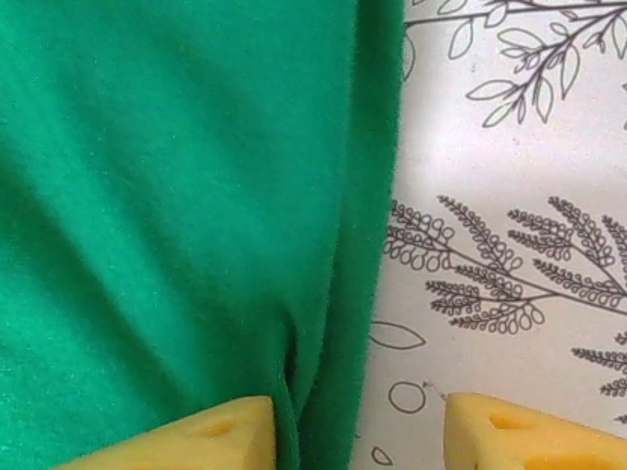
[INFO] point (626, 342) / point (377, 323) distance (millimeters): 42
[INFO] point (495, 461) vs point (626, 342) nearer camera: point (495, 461)
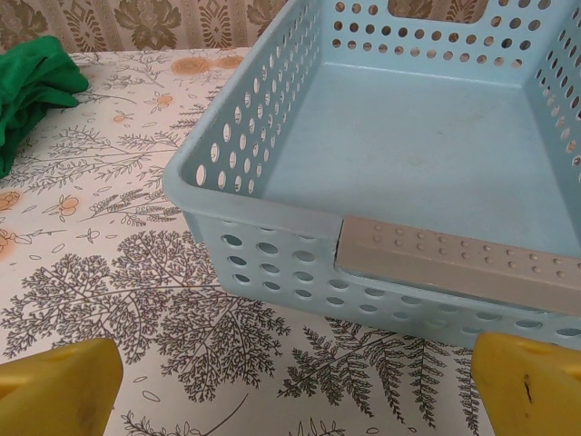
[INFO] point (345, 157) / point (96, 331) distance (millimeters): 186
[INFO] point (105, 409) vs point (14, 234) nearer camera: point (105, 409)
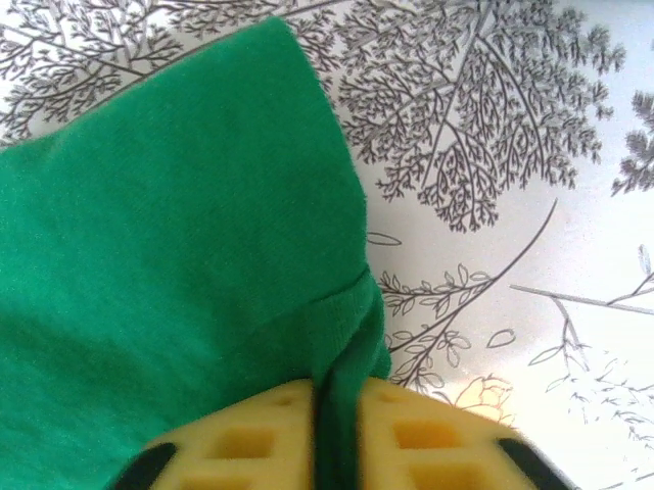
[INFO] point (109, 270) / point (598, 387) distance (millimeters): 121
